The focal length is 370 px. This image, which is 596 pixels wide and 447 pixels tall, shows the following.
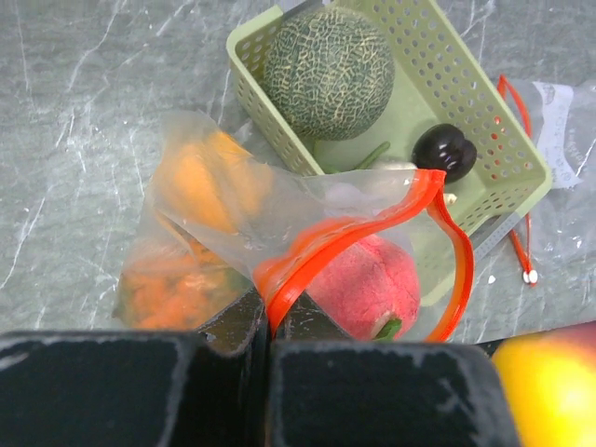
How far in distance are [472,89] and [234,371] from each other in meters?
0.420

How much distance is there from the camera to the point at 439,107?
0.427 meters

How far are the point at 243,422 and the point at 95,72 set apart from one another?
394mm

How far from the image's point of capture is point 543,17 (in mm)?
503

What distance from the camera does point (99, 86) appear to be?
35.3cm

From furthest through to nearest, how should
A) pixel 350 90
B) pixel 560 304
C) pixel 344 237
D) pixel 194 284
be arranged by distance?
pixel 560 304, pixel 350 90, pixel 194 284, pixel 344 237

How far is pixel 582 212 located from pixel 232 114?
468 millimetres

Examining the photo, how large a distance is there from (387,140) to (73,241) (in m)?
0.343

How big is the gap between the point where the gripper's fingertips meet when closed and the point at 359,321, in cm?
4.3

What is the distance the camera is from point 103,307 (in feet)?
1.106

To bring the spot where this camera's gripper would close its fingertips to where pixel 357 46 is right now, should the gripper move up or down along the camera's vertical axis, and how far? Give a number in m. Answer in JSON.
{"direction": "up", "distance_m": 0.160}

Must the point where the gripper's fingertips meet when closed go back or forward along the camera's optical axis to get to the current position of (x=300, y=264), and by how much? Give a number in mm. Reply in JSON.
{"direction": "back", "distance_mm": 38}

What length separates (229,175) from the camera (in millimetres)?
303

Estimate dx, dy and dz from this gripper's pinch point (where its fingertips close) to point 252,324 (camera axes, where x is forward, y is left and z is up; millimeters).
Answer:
(-64, 12, -4)

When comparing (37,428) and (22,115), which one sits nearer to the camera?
(37,428)

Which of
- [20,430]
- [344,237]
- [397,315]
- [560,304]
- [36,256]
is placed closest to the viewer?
[20,430]

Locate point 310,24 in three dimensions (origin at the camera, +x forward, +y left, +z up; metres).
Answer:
(0.290, -0.011, 0.161)

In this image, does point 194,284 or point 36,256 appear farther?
point 36,256

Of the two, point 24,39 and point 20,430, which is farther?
point 24,39

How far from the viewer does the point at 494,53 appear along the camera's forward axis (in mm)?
476

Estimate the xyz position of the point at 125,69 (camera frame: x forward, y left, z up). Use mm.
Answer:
(360, 171, 156)

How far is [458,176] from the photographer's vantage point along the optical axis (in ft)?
1.274

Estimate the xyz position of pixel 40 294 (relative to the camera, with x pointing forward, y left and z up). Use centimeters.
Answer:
(32.5, 23.2, -6.2)

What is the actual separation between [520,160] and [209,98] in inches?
13.25

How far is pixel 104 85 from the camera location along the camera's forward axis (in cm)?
35.4

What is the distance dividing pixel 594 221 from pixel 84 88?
0.633 m

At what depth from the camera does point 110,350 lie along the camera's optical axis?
0.032 m
